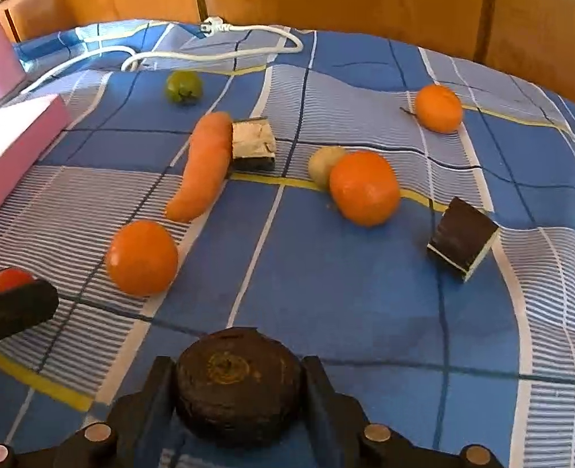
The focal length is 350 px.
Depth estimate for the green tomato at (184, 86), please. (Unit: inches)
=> Approximately 10.8 in.
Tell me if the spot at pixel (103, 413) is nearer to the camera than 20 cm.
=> yep
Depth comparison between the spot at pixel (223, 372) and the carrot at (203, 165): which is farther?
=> That would be the carrot at (203, 165).
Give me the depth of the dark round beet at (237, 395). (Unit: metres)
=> Around 0.093 m.
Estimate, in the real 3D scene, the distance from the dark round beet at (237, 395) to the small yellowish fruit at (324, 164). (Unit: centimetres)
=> Close to 14.1 cm.
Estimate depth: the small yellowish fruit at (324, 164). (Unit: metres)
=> 0.199 m or so.
